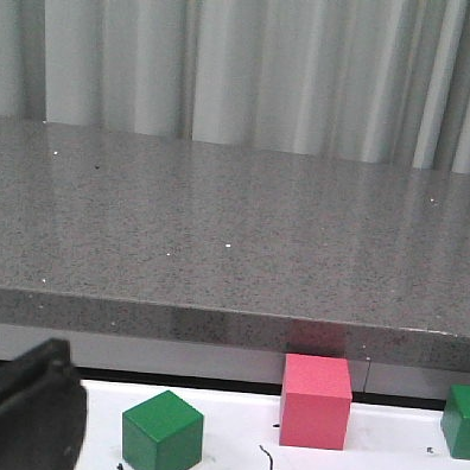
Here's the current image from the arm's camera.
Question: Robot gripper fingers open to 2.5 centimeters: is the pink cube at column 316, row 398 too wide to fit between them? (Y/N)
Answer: Y

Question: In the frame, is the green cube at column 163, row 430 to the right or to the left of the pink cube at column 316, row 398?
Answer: Left

